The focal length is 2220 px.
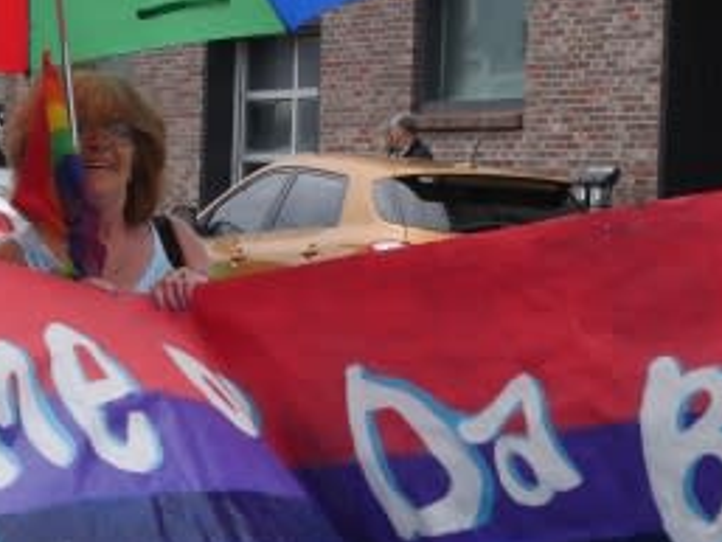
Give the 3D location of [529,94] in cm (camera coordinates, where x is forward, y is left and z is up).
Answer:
(2056, -156, 164)

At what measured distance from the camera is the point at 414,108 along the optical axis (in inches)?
870

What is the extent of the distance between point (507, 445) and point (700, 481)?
344 mm

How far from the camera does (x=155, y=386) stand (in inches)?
148

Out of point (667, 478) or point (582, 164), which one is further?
point (582, 164)

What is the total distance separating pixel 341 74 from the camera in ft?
76.0

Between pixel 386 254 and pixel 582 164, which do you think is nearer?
pixel 386 254

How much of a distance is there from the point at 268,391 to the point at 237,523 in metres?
0.37

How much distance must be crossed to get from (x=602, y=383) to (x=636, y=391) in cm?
6

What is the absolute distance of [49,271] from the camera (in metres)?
4.10

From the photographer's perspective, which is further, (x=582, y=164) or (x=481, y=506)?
(x=582, y=164)

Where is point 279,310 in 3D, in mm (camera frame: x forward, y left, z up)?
(4011, 147, -71)

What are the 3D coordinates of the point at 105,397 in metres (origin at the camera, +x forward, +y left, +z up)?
(3.70, 0.43, -0.21)

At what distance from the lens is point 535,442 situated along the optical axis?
153 inches

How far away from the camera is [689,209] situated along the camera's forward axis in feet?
12.9

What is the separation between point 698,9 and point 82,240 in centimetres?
1568

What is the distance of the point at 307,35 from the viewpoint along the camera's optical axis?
957 inches

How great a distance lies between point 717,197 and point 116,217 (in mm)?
1140

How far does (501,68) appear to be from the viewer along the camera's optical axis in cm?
2143

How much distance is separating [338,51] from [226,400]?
1950 cm

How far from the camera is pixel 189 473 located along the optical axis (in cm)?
367
